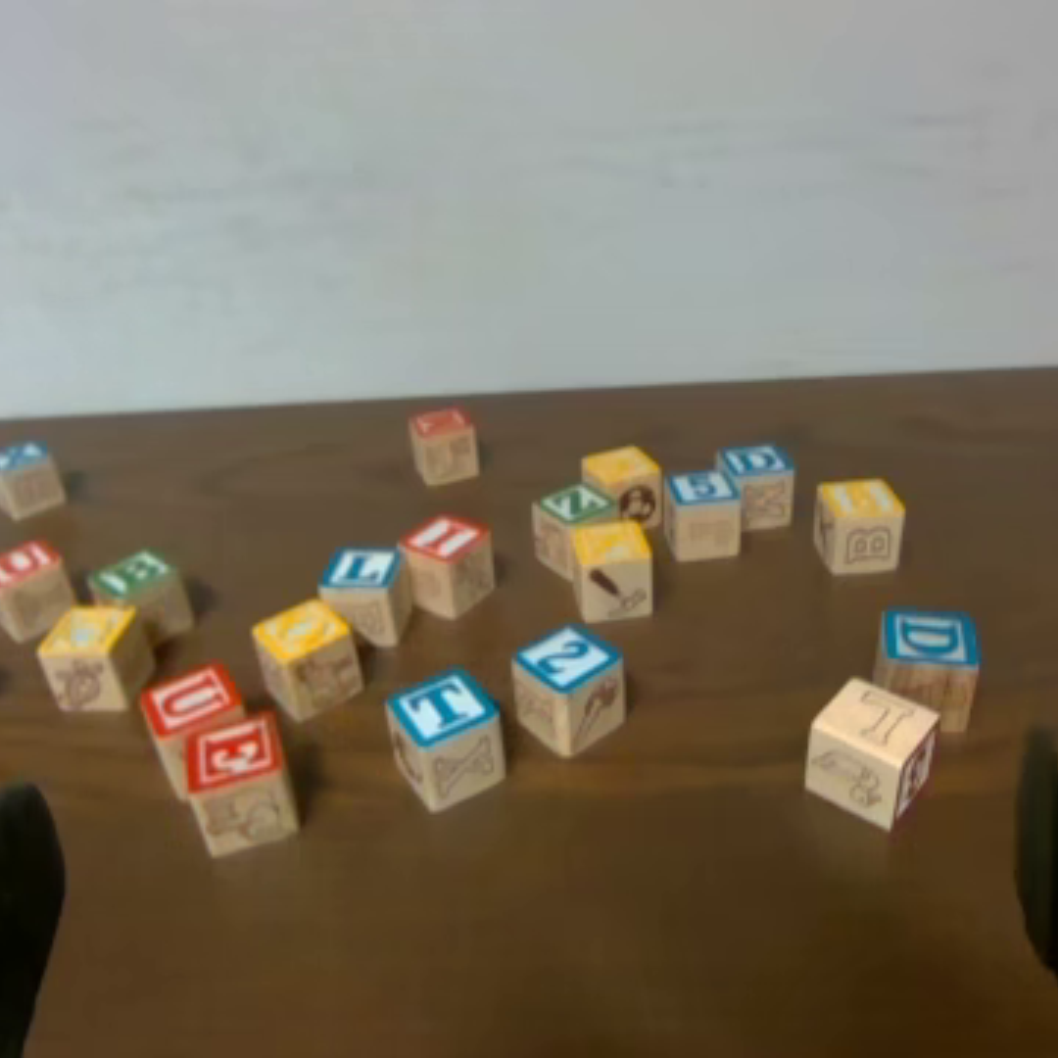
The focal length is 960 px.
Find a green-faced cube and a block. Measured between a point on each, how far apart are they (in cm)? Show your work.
Green-faced cube: pixel (139, 583), depth ≈ 40.5 cm
Block: pixel (871, 733), depth ≈ 29.8 cm
Gap across the image ≈ 27.6 cm
Depth gap = 40.5 - 29.8 = 10.7 cm
Straight-line distance = √(gap across the image² + depth gap²) = √(27.6² + 10.7²) = 29.6 cm
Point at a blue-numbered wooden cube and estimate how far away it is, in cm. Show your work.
Position in the image: (930, 642)
Edges: (877, 666), (976, 673)
Size in pixels = √((976 - 877)² + (673 - 666)²) = 99 px
True size ≈ 3.2 cm
Depth = focal length · true size / size in pixels = 960 · 3.2 / 99 = 31.0 cm
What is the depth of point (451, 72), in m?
0.531
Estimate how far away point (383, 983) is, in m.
0.271
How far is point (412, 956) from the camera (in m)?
0.277
